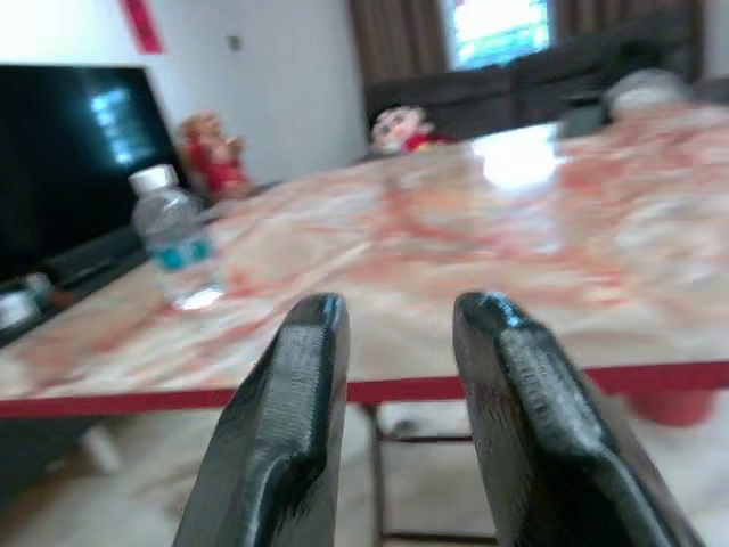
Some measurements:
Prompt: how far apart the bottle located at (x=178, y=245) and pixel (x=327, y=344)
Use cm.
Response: I get 41.4 centimetres.

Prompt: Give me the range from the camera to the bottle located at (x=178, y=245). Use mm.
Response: It's 444 millimetres away.

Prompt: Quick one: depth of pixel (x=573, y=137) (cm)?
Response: The camera is 77.3 centimetres from pixel (x=573, y=137).

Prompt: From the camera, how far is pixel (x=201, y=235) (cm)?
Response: 45.8 centimetres from the camera.

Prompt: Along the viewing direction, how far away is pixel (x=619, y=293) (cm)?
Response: Somewhere near 28.2 centimetres.

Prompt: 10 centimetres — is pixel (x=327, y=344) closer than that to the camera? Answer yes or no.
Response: yes

